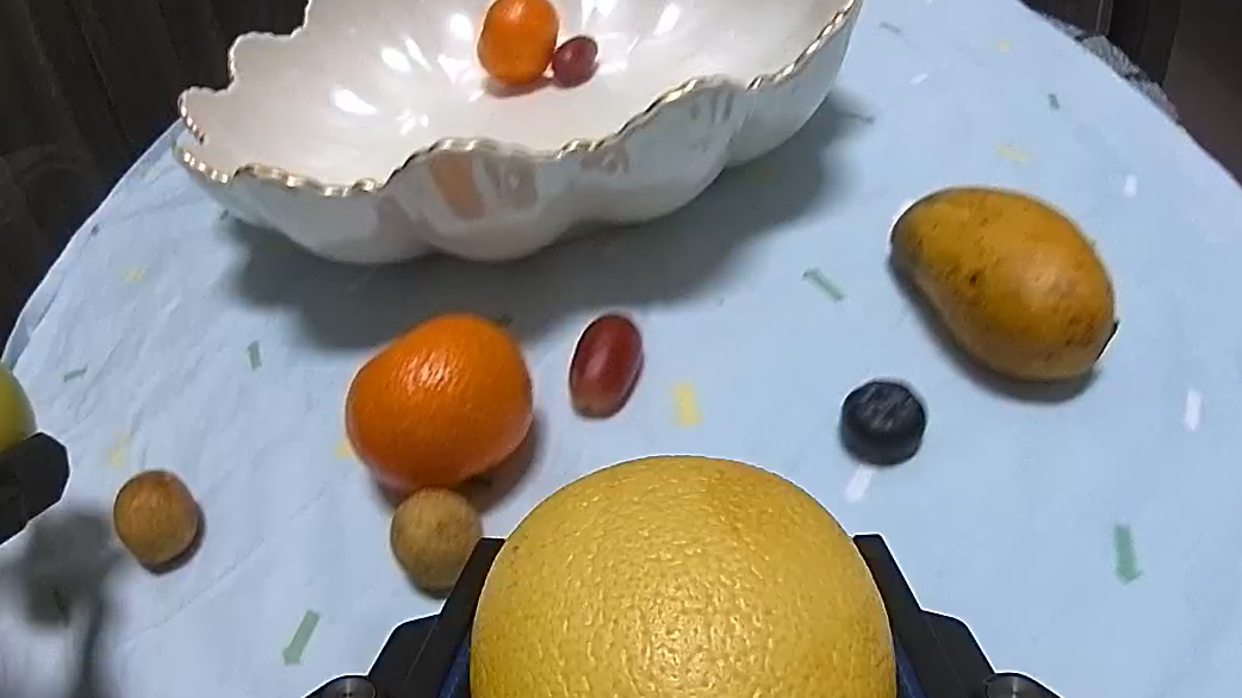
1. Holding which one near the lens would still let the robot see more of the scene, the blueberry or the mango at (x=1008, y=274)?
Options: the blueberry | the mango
the blueberry
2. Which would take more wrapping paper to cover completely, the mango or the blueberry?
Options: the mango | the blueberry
the mango
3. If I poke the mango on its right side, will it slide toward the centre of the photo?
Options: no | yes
yes
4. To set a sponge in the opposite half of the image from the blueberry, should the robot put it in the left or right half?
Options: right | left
left
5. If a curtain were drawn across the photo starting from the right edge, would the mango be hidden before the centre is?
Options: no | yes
yes
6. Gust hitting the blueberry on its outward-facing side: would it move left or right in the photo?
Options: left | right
left
